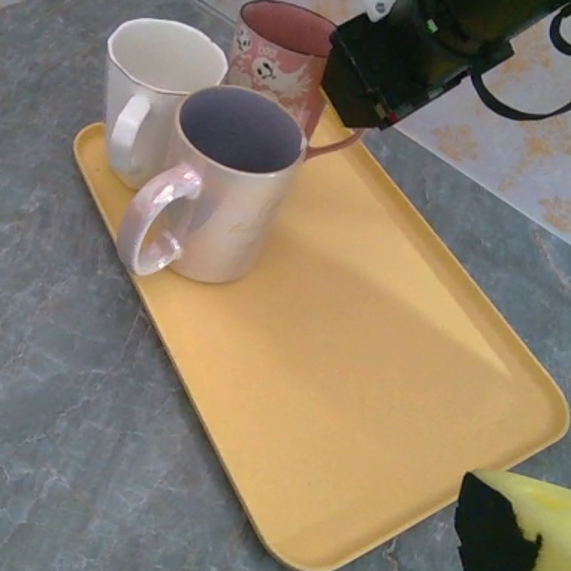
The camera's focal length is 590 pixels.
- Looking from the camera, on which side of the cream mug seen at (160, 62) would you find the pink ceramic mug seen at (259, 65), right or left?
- right
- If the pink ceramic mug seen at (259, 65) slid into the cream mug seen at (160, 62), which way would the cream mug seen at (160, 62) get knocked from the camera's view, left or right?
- left
